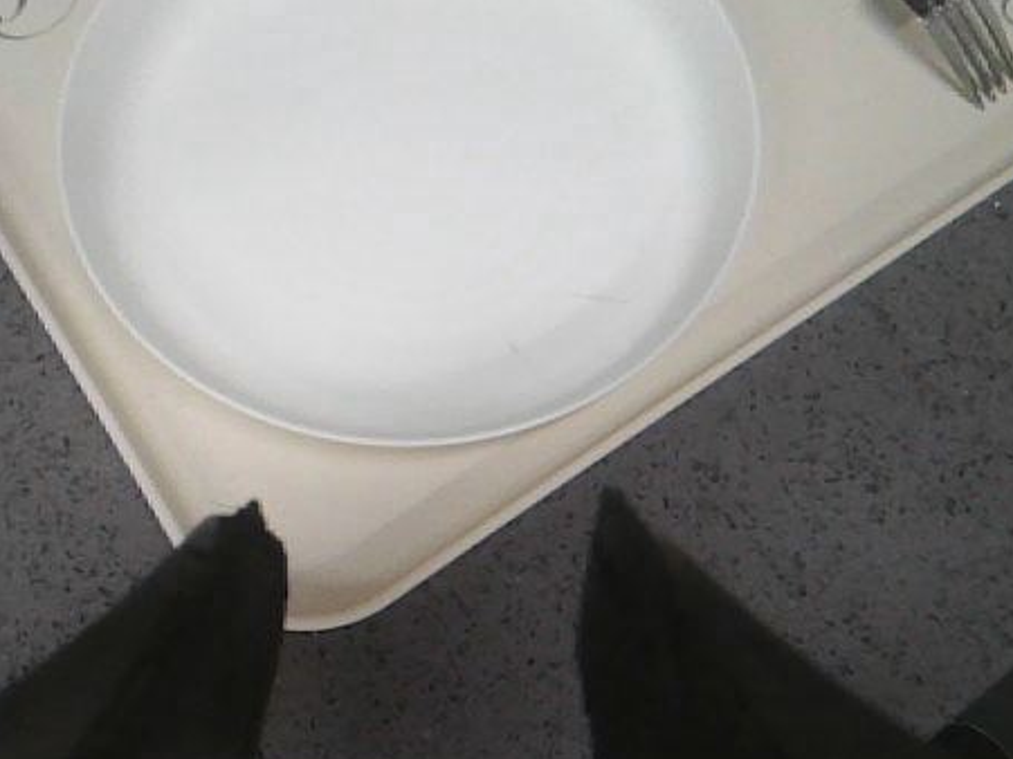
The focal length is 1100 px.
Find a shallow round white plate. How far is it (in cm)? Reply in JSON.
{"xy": [412, 122], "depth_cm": 31.3}
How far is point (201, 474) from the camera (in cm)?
27.4
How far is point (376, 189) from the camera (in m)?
0.304
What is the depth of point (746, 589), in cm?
26.5
